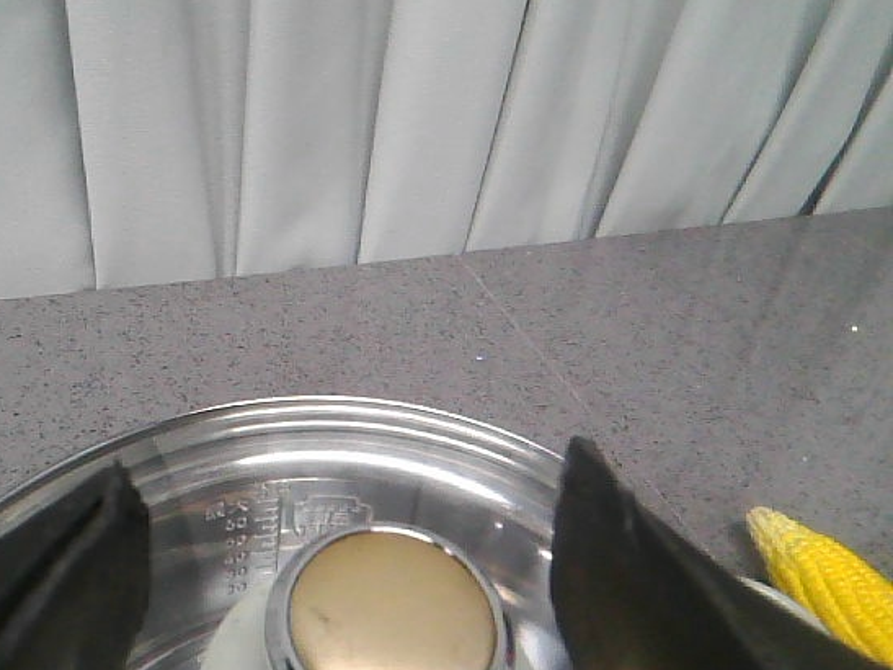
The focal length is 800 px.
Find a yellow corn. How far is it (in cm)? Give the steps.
Location: (812, 566)
Endpoints: (806, 607), (851, 550)
Span in the image = √((851 - 806)² + (607 - 550)²) = 73 px
Physical span ≈ 3.5 cm
Depth = focal length · physical span / span in the image = 800 · 3.5 / 73 = 38.4 cm
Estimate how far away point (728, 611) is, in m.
0.077
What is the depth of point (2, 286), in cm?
51.4
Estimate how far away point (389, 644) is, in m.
0.142
